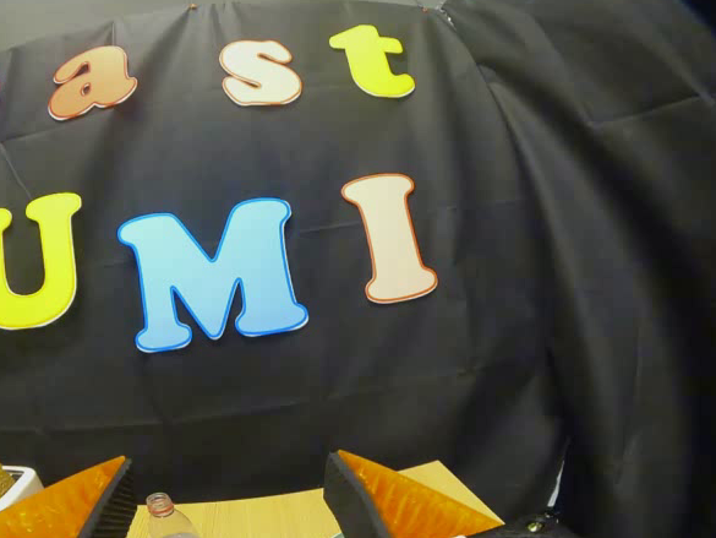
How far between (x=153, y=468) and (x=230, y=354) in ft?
1.101

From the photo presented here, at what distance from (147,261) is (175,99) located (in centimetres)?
43.2

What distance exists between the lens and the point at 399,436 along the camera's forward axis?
2.610 feet

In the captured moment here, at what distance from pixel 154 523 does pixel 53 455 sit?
49.2 cm

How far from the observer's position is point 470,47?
986 mm

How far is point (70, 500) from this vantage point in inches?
3.02

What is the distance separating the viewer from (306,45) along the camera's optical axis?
878 mm

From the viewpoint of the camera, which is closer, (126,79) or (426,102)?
(126,79)

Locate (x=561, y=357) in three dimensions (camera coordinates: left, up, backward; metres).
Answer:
(-0.502, -0.212, -0.827)

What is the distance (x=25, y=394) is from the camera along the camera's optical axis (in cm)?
55.5

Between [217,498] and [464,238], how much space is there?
0.855 m

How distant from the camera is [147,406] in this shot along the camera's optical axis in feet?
2.143

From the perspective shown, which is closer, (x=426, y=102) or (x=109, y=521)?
(x=109, y=521)

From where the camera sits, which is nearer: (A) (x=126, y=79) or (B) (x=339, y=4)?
(A) (x=126, y=79)

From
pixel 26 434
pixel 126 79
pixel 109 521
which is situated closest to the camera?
pixel 109 521

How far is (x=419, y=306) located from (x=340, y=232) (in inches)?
9.65

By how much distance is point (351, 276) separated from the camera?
0.814m

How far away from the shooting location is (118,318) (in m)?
0.655

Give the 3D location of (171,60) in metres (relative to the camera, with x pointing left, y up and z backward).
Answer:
(0.396, 0.592, -0.758)

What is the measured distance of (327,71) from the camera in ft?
2.883

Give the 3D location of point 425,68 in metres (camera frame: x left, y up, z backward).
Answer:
(-0.236, 0.621, -0.963)

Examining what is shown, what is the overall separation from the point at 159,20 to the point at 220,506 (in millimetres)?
1322

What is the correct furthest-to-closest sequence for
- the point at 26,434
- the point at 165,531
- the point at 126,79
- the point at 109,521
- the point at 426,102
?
the point at 426,102, the point at 126,79, the point at 26,434, the point at 165,531, the point at 109,521
